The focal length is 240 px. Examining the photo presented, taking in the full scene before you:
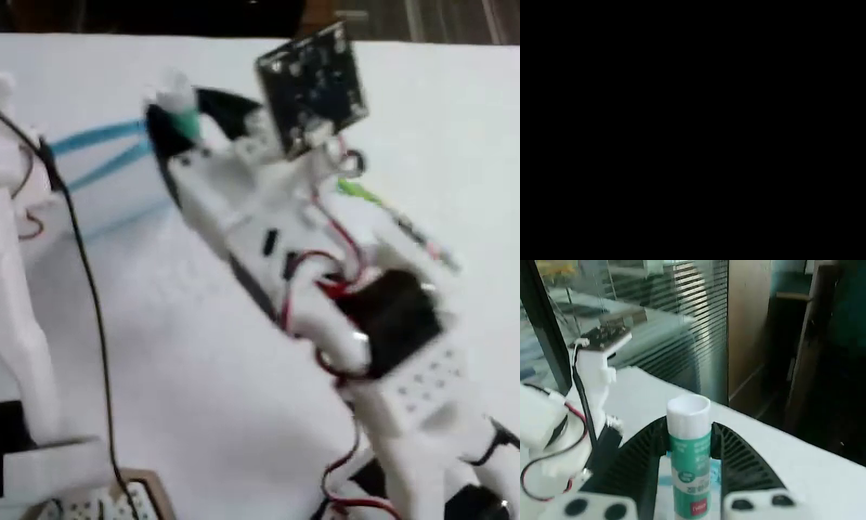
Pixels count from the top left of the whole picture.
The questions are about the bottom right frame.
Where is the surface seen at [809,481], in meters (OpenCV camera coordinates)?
(0.196, 0.160, 0.431)

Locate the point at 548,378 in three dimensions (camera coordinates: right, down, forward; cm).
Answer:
(-42.5, -3.4, 69.6)

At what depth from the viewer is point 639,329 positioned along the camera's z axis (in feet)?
2.969

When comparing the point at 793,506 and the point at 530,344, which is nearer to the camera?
the point at 793,506

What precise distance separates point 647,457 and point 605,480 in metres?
0.019

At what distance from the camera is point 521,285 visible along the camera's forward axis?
0.552 meters

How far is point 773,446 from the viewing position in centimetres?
49.7

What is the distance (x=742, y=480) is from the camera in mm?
87

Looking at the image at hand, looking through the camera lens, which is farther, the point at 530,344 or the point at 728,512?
the point at 530,344

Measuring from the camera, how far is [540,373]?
67.5 centimetres

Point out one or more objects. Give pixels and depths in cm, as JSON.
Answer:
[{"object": "glue stick", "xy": [689, 449], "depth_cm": 12.5}]

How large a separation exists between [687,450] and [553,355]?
0.690 metres

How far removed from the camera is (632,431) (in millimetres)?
540

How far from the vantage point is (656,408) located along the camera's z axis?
1.987 feet

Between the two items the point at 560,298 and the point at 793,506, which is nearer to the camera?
the point at 793,506

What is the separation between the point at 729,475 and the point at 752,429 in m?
0.464

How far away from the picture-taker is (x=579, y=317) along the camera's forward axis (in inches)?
28.59

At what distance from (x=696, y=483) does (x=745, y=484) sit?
0.174 feet
